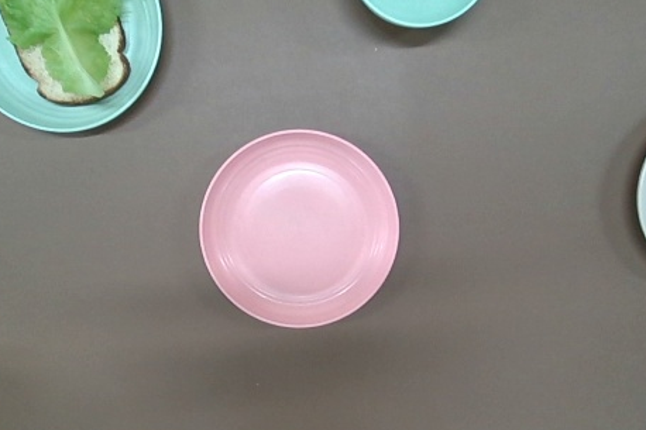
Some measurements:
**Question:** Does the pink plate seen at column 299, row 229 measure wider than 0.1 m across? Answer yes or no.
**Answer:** yes

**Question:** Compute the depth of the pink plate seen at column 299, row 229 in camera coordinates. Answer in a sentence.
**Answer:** Along the camera's viewing axis, the pink plate seen at column 299, row 229 is 0.559 m out.

